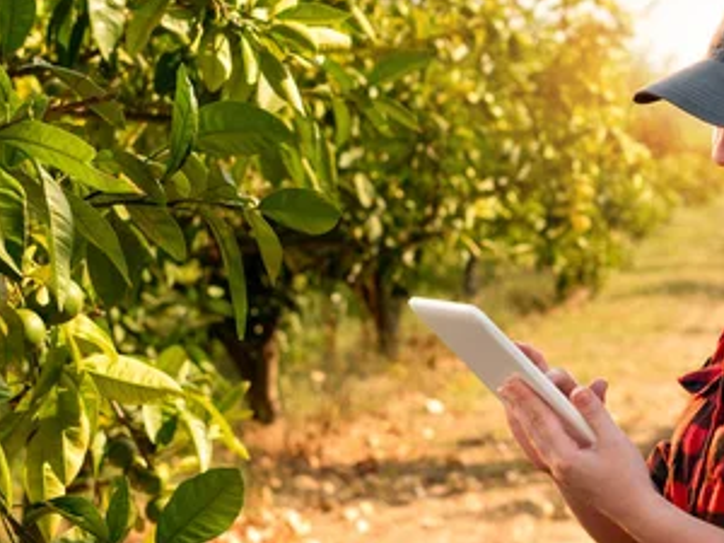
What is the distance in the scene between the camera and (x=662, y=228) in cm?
2845

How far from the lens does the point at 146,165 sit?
5.69 ft

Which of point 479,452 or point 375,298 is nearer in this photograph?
point 479,452

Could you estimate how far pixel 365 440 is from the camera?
8.30m

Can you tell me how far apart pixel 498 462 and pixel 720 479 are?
21.1 ft

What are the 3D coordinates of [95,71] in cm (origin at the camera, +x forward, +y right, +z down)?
(365, -69, -52)

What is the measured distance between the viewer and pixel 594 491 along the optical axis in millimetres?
1655

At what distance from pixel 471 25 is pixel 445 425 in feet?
9.77

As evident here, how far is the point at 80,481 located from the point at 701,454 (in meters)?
3.61

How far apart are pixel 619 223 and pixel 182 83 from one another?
14.2m

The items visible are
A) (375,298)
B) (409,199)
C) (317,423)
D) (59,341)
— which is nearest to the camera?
(59,341)

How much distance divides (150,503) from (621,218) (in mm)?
13012

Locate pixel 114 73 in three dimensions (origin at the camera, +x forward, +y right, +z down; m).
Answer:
(3.82, -0.67, -0.54)

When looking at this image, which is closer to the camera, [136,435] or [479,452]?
[136,435]

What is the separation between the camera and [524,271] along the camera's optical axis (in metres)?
17.8

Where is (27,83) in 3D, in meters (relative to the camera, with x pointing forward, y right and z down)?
(3.64, -0.86, -0.48)

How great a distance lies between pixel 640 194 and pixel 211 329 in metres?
3.69

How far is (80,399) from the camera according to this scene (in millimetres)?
2053

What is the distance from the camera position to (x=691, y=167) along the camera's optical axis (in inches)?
724

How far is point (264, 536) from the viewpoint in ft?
20.8

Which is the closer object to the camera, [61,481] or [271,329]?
[61,481]

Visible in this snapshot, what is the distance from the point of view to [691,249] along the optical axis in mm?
24625

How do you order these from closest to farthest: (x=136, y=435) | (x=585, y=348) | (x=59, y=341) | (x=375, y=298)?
(x=59, y=341), (x=136, y=435), (x=375, y=298), (x=585, y=348)
